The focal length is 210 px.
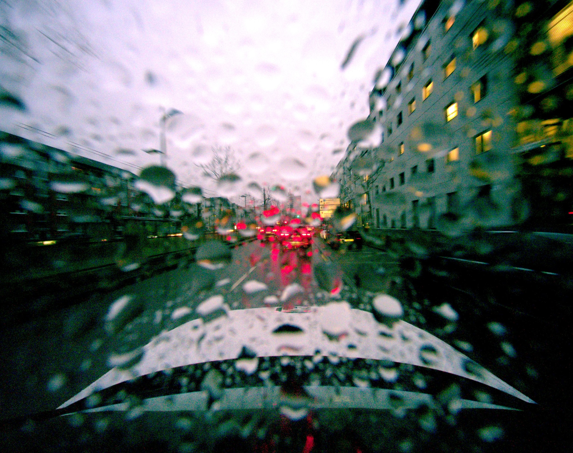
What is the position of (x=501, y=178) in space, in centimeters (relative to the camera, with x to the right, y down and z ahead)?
(1256, -276, 1277)

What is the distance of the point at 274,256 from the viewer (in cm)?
1125

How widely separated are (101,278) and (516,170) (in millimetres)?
19456

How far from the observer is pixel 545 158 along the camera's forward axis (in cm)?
1311

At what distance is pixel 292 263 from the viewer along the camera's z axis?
36.9 ft

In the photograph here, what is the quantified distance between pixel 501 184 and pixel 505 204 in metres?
1.21

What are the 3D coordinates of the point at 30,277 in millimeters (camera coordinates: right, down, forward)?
(-5394, 1077, 4454)

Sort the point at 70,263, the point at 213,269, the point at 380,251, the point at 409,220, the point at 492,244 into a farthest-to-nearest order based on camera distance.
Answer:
the point at 409,220 > the point at 380,251 > the point at 213,269 > the point at 70,263 > the point at 492,244

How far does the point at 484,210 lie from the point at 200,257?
1839 centimetres

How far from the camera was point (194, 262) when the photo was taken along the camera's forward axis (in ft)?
31.1

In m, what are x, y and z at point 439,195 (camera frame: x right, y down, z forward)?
(12.85, -2.50, 18.52)

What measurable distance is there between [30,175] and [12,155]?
44.3m

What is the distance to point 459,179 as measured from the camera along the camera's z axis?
16.2m

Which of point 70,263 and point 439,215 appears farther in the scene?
point 439,215

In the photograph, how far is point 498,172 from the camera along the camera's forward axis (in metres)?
12.9

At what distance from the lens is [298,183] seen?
2827 centimetres

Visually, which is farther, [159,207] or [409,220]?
[159,207]

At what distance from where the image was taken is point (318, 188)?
2822 cm

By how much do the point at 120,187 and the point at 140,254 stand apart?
54504 mm

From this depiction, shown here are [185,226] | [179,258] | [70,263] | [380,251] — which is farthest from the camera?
[185,226]

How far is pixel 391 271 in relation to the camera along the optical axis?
646 centimetres

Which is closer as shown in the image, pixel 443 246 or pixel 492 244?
pixel 492 244

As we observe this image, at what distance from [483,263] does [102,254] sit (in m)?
8.33
